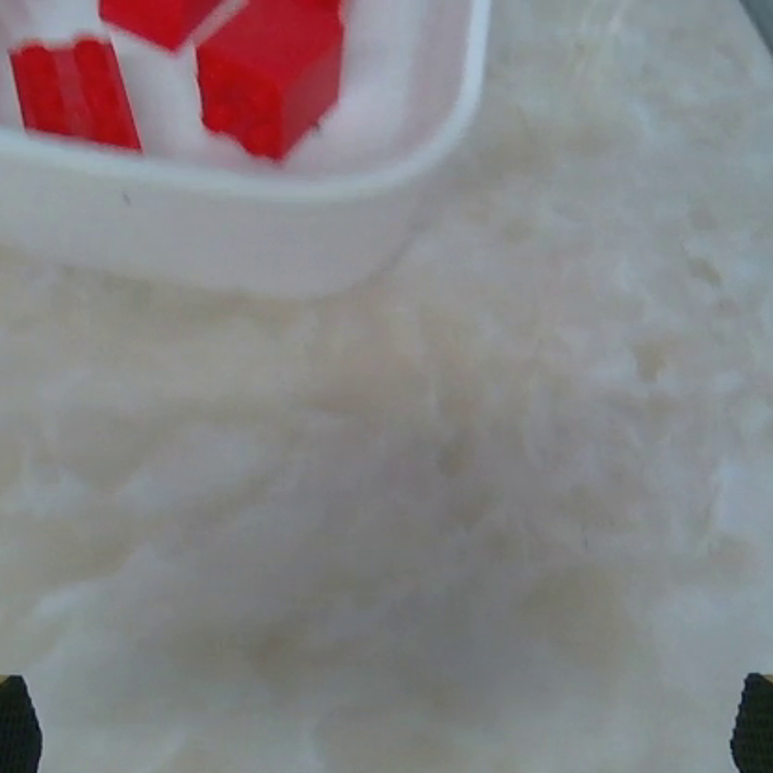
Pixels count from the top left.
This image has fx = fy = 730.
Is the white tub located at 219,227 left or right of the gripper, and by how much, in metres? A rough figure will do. Left by 0.04 metres
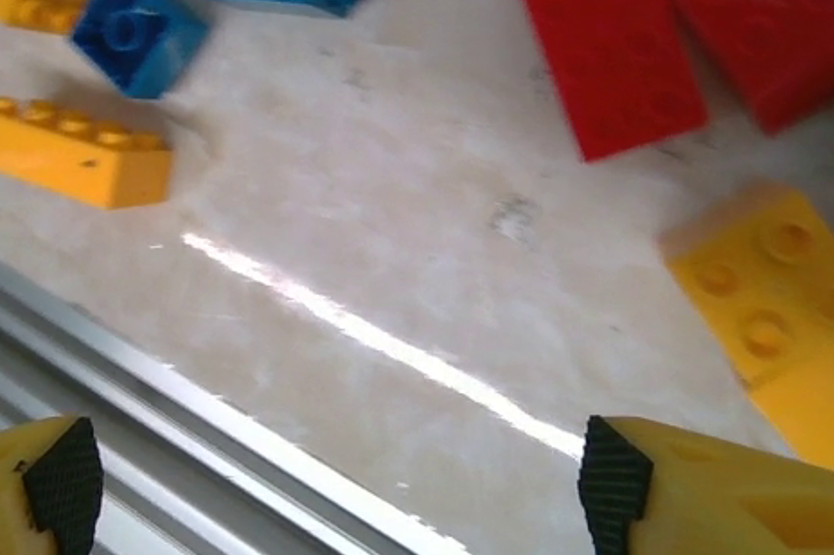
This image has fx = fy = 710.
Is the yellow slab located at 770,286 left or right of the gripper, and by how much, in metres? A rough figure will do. Right by 0.09 metres
